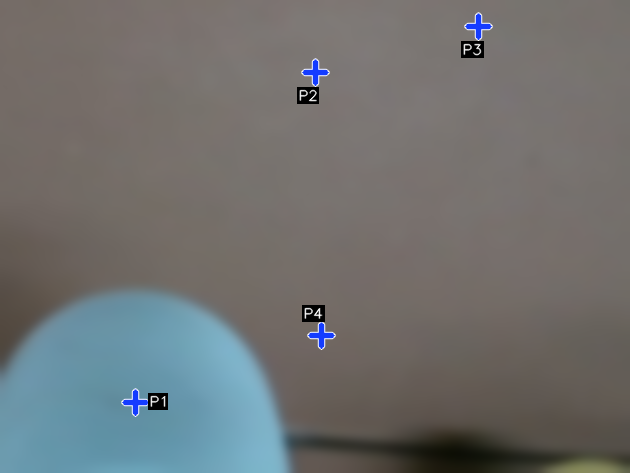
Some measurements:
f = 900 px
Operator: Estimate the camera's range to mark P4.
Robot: roughly 42.8 centimeters
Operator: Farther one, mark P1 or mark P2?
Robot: mark P2
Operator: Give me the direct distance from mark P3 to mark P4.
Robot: roughly 16.4 centimeters
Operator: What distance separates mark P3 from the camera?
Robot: roughly 43.4 centimeters
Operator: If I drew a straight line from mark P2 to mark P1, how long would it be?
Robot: roughly 28.6 centimeters
